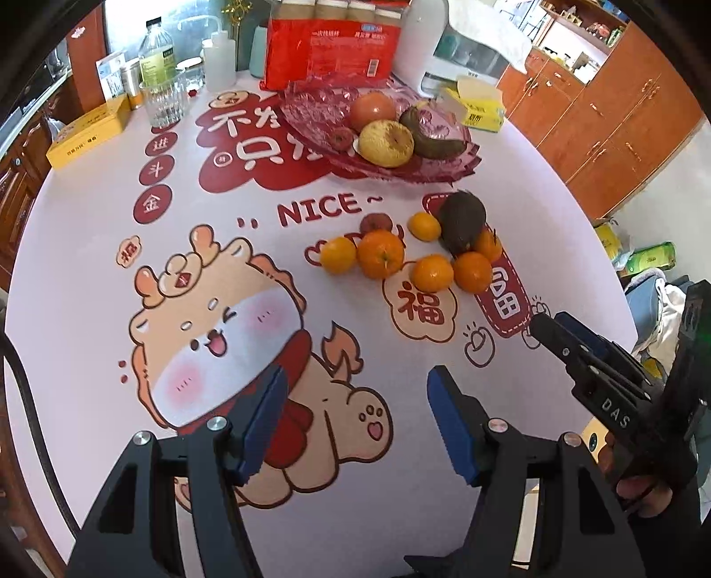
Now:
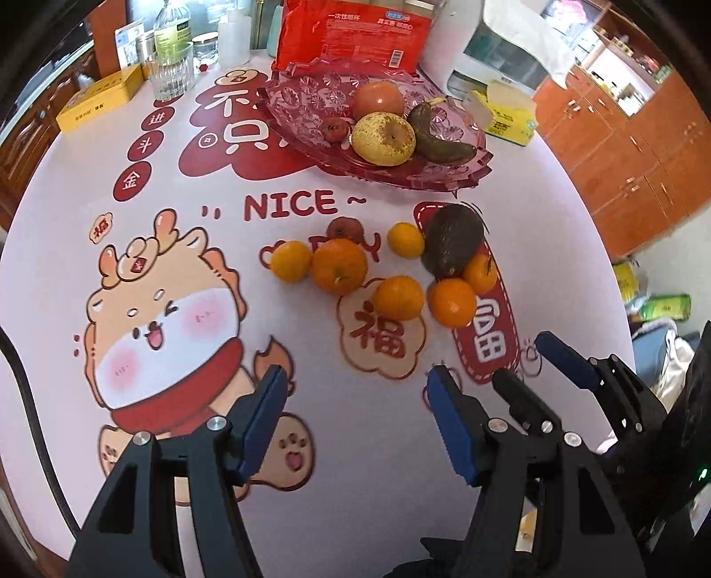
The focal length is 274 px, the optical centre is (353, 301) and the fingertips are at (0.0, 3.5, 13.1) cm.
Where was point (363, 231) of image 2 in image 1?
[392, 223]
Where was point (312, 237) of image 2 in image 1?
[347, 234]
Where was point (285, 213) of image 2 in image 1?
[317, 216]
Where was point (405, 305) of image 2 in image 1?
[438, 279]
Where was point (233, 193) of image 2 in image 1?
[264, 203]
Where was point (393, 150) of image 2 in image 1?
[398, 152]
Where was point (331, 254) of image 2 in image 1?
[373, 244]
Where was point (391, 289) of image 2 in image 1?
[425, 268]
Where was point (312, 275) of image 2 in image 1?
[359, 265]
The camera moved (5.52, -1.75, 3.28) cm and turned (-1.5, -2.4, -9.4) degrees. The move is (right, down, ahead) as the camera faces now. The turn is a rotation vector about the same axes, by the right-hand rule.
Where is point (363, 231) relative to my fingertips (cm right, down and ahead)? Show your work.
Same point in image 1: (392, 223)
Lens distortion: small
Corrected for the turn = (392, 223) rotated by (1.5, 2.4, 9.4) degrees = (417, 223)
Disparity in x = 417 − 363 = 54 px
Pixels from centre = 417 − 353 = 64 px
Depth = (focal length × move right − pixels from centre × move ahead) ÷ disparity = (274 × 5.52 − 64 × 3.28) ÷ 54 = (1512.48 − 209.92) ÷ 54 = 1302.56 ÷ 54 = 24.1 cm
Right of the camera = (x − centre x) × depth ÷ focal length = (363 − 353) × 24.1 ÷ 274 = 0.9 cm
Down from the camera = (y − centre y) × depth ÷ focal length = (231 − 301) × 24.1 ÷ 274 = -6.2 cm
From the fingertips = (right, down, depth) − fingertips = (0.9, -6.2, 24.1) − (0.0, 3.5, 13.1) = (0.9, -9.7, 11.0) cm
Would closing now pinch that exact spot? no
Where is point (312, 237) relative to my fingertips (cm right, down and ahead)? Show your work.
Same point in image 1: (347, 234)
Lens distortion: small
Corrected for the turn = (347, 234) rotated by (1.5, 2.4, 9.4) degrees = (370, 227)
Disparity in x = 370 − 312 = 58 px
Pixels from centre = 370 − 353 = 17 px
Depth = (focal length × move right − pixels from centre × move ahead) ÷ disparity = (274 × 5.52 − 17 × 3.28) ÷ 58 = (1512.48 − 55.76) ÷ 58 = 1456.72 ÷ 58 = 25.1 cm
Right of the camera ≈ -3.8 cm
Down from the camera ≈ -6.0 cm
From the fingertips = (right, down, depth) − fingertips = (-3.8, -6.0, 25.1) − (0.0, 3.5, 13.1) = (-3.8, -9.5, 12.0) cm
Would closing now pinch that exact spot? no
